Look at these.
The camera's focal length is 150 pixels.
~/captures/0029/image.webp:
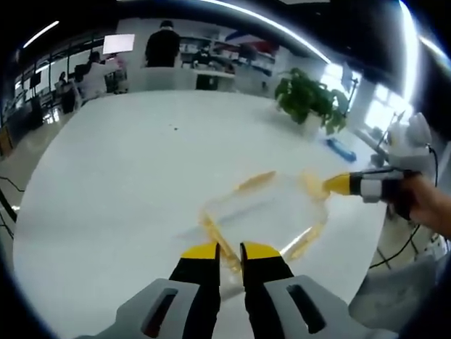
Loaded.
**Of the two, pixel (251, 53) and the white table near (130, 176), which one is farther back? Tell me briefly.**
My answer is pixel (251, 53).

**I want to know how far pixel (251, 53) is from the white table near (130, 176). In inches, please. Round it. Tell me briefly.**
Roughly 206 inches.

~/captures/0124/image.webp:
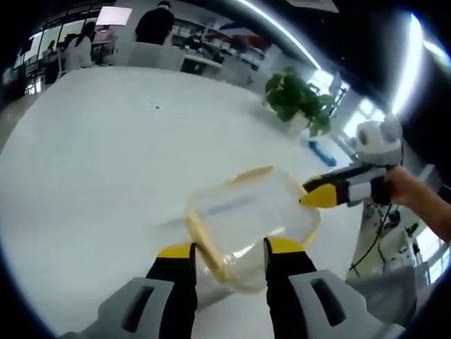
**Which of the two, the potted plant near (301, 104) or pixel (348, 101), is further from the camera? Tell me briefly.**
Pixel (348, 101) is deeper.

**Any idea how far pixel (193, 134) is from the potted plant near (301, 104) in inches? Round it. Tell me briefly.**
Approximately 19 inches.

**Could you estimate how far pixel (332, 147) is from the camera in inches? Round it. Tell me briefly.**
Roughly 43 inches from the viewpoint.

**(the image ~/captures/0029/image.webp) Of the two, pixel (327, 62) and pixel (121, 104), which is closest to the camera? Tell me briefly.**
Pixel (121, 104) sits closer.

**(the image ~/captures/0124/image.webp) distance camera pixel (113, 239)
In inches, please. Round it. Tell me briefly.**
5 inches, roughly.

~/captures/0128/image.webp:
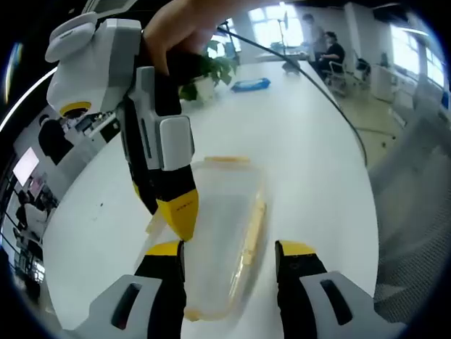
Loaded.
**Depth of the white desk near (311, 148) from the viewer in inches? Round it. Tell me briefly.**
Its depth is about 10 inches.

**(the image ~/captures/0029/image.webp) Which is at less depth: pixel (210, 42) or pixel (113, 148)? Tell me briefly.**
Pixel (113, 148), by the look of it.

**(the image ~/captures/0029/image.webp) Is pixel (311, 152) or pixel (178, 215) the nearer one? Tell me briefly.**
That's pixel (178, 215).

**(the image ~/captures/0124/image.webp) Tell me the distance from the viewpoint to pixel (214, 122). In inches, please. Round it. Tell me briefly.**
It's about 17 inches away.

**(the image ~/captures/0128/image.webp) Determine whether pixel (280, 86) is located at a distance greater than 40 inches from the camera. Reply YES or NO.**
NO

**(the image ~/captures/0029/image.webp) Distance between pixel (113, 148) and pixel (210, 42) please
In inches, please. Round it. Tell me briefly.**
Somewhere around 183 inches.

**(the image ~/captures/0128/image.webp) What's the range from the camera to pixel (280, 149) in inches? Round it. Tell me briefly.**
Maybe 11 inches.

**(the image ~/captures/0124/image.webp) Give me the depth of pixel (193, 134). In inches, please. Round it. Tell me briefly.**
Pixel (193, 134) sits about 13 inches away.

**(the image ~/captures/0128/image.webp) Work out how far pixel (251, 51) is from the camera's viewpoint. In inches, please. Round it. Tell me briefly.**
The depth is 117 inches.

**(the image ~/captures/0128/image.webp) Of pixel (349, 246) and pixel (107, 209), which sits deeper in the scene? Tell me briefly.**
Pixel (107, 209), it's more distant.

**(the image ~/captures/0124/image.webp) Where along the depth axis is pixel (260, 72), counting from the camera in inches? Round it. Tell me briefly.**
It's 177 inches away.

